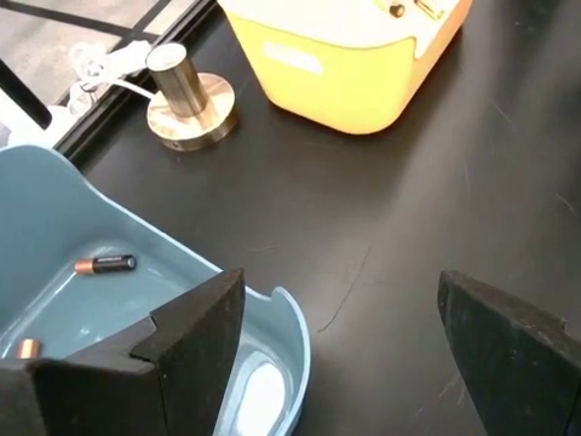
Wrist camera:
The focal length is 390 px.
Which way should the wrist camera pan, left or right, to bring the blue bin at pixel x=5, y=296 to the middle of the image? Left.
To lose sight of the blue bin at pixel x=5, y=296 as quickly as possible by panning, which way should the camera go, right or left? Right.
